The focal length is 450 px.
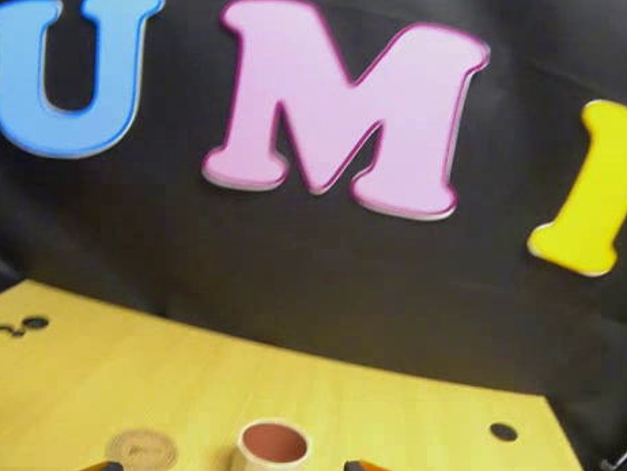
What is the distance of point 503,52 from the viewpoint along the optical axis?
1.688ft

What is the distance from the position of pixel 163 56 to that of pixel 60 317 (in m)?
0.599

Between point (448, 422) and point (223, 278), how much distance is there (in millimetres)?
460

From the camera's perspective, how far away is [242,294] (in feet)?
2.257

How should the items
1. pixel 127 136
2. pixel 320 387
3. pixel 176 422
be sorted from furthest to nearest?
pixel 320 387, pixel 127 136, pixel 176 422

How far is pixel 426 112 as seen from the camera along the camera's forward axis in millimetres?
555

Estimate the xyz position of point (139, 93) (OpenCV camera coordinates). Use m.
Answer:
(-0.237, -0.236, 0.558)

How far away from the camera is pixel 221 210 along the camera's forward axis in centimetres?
62.9

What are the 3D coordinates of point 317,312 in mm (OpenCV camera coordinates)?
(8, 138, 689)

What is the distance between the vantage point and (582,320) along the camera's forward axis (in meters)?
0.644

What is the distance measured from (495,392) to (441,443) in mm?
236

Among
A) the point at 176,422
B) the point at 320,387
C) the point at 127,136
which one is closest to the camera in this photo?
the point at 176,422

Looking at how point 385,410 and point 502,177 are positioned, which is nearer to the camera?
point 502,177

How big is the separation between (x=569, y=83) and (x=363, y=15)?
1.011 ft

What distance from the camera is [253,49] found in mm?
533

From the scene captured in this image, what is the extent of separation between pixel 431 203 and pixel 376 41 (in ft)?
0.852

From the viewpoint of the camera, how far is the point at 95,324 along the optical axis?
75.3 cm

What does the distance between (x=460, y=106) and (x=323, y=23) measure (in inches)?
8.56

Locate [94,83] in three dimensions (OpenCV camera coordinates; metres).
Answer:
(-0.307, -0.262, 0.548)

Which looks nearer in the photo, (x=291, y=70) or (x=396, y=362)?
(x=291, y=70)

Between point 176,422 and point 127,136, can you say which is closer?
point 176,422

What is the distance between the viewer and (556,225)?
1.949ft

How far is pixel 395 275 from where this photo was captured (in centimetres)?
64.8
